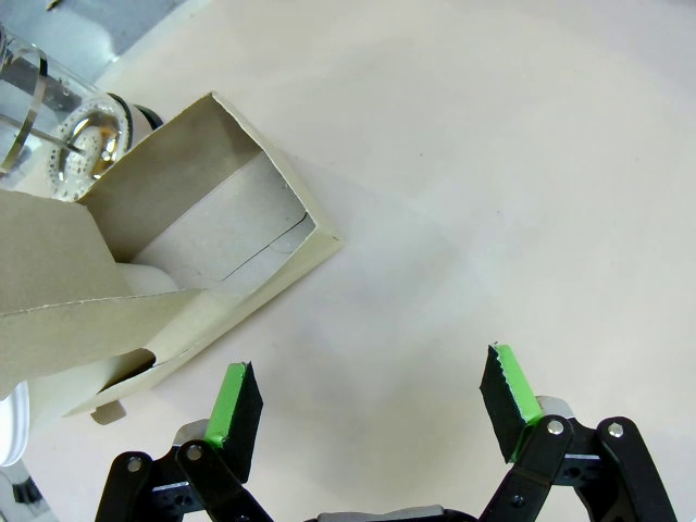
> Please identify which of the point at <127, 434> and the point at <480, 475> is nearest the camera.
The point at <480, 475>.
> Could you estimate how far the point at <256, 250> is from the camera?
~9.8 inches.
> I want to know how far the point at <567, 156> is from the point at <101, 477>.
~17.3 inches.
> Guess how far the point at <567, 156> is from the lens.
~8.9 inches.
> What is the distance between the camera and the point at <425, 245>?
~9.3 inches.
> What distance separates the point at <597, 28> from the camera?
~8.9 inches.
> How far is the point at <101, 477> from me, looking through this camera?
~10.2 inches.
